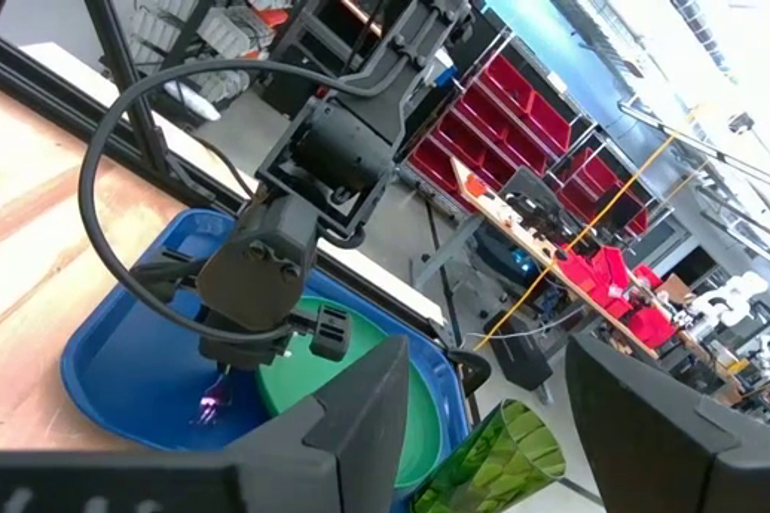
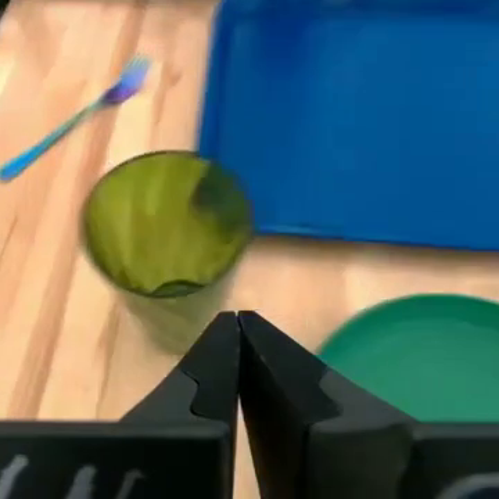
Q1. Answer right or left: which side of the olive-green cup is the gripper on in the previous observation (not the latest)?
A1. left

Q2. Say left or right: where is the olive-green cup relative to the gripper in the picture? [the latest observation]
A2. left

